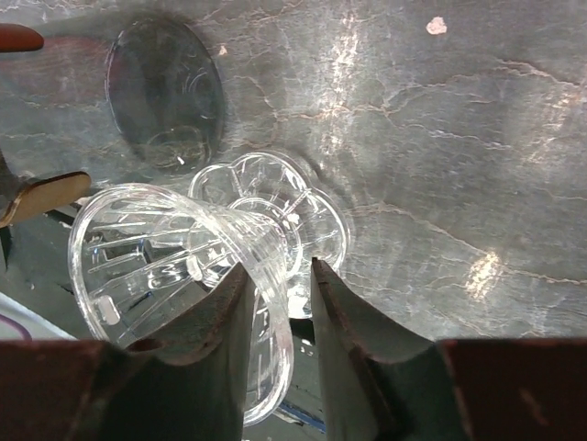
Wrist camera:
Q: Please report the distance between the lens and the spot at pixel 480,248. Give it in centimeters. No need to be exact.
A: about 17 cm
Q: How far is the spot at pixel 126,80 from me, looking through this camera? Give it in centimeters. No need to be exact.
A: about 22 cm
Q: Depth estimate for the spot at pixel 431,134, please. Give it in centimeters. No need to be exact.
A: about 17 cm
